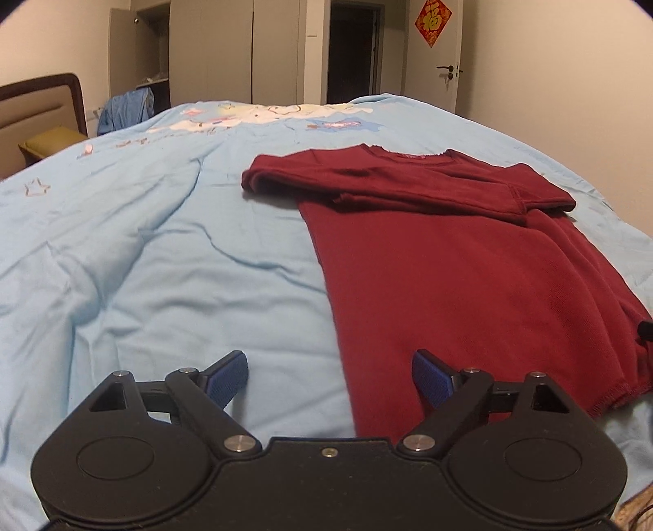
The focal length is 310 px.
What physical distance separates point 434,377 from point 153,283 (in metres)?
0.20

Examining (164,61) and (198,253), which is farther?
(164,61)

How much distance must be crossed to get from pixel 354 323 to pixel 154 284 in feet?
0.48

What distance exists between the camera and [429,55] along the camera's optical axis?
2.05 m

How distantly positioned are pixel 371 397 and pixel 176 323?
4.87 inches

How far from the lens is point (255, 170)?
34.4 centimetres

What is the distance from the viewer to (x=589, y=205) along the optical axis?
1.490 ft

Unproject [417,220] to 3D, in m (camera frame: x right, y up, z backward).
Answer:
(0.086, 0.063, -0.303)

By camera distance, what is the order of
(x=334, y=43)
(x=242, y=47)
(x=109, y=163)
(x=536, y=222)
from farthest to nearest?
(x=334, y=43), (x=242, y=47), (x=109, y=163), (x=536, y=222)

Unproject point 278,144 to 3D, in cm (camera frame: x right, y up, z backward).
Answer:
(-12.0, 29.8, -61.8)

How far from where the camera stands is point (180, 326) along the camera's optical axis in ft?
0.56

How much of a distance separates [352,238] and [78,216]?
14.17 inches

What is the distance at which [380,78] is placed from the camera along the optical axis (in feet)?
12.13

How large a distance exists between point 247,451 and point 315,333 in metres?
0.12

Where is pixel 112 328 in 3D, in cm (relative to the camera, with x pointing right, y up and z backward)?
(-13.9, -2.9, -15.6)

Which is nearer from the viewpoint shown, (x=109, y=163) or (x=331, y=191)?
(x=331, y=191)

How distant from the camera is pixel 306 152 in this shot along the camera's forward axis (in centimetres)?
47.7

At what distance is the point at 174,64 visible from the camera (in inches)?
82.71

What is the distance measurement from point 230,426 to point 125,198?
15.43 inches

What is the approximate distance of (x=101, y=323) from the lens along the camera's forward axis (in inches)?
6.19

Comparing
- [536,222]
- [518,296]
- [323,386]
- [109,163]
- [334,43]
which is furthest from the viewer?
[334,43]

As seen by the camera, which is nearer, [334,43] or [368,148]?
[368,148]

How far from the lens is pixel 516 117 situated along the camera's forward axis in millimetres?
1779
